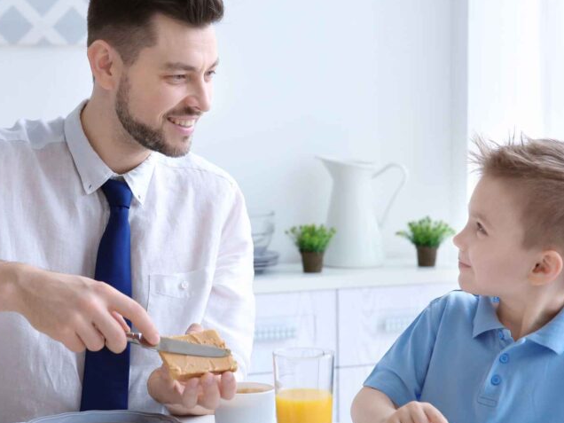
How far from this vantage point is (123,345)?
1386 millimetres

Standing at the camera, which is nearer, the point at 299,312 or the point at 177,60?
the point at 177,60

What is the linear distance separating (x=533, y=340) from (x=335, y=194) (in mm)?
1924

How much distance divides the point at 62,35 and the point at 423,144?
1.43 meters

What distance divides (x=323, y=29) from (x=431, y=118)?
1.80 feet

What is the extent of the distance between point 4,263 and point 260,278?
188 cm

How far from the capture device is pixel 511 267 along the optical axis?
5.86 ft

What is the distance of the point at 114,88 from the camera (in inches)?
83.4

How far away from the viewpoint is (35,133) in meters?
2.11

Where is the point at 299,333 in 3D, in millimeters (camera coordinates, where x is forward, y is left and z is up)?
(3328, -56, -397)

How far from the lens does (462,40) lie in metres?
3.86

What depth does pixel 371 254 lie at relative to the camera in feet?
11.8

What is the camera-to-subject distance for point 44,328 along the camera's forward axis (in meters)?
1.41

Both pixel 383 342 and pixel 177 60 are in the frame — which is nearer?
pixel 177 60

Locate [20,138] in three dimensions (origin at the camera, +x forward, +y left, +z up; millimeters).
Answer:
(2084, 542, 151)

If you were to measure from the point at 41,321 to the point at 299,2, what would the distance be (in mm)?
2480

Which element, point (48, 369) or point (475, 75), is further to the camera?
point (475, 75)

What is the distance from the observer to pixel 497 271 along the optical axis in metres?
1.79

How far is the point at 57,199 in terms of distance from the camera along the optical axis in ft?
6.69

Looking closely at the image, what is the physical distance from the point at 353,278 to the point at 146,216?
4.65ft

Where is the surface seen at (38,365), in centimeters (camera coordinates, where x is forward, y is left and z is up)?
(198, 48, -30)
